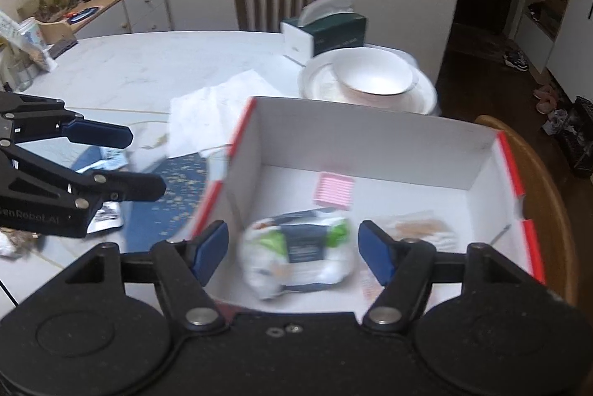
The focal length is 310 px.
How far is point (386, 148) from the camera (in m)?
0.342
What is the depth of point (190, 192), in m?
0.372
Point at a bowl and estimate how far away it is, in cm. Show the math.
Location: (372, 71)
Edge pixels: (331, 64), (417, 79)
Size in pixels = sqrt((417 - 331)**2 + (79 - 64)**2) = 87 px
Actual size ~ 11.8 cm
Distance from the camera = focal length * actual size / size in pixels = 310 * 11.8 / 87 = 42.0 cm
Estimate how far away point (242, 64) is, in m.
0.574
